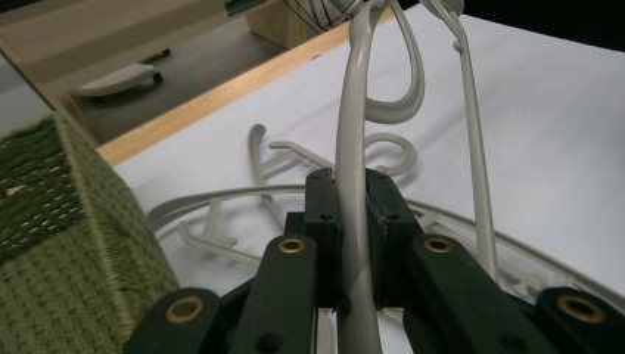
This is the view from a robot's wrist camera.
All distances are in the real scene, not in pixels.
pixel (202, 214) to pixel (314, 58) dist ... 14.3 inches.
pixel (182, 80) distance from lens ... 69.8 inches.
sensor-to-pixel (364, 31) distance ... 5.8 inches.
